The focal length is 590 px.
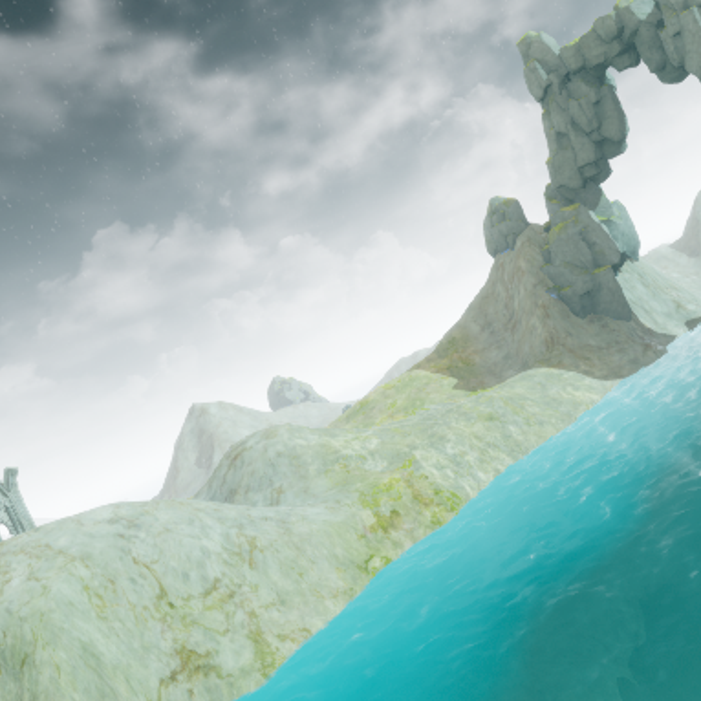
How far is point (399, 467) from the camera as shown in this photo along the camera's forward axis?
3427cm

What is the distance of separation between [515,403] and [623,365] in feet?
37.0

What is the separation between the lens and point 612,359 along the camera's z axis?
44.4 metres

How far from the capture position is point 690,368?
43.1 m

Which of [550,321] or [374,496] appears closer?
[374,496]

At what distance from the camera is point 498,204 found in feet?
190

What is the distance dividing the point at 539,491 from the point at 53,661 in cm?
2324

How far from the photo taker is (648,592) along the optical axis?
1030 inches

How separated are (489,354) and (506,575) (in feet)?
93.5

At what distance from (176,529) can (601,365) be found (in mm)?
32888

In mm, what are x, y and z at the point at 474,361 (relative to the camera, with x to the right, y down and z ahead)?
(11720, 1060, 52889)

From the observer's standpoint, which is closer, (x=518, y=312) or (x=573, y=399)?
(x=573, y=399)

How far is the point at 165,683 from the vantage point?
22677 mm

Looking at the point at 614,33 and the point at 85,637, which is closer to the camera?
the point at 85,637

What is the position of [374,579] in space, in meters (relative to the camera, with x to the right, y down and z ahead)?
(1.28, 10.58, 27.24)

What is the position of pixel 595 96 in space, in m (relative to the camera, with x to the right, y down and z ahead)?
(21.84, -22.52, 49.00)

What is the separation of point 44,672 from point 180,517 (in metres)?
7.56

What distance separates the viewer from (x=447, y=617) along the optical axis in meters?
24.5

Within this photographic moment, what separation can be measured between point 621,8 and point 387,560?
46.0 m

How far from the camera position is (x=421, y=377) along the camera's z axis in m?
52.3

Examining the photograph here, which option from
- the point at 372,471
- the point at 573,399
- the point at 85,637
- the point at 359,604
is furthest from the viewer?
the point at 573,399

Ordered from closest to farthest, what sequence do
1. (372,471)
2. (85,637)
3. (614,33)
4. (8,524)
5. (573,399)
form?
(85,637)
(372,471)
(573,399)
(614,33)
(8,524)

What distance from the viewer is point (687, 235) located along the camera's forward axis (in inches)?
2850
